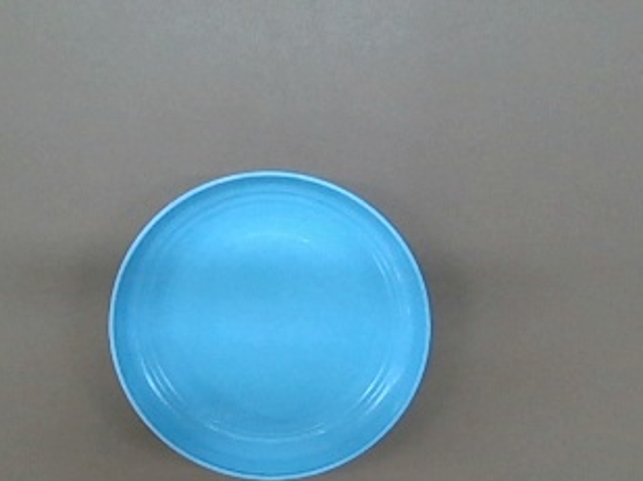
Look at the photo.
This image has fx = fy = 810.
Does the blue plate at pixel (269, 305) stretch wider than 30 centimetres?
No
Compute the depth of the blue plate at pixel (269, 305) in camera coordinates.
Approximately 51.1 centimetres
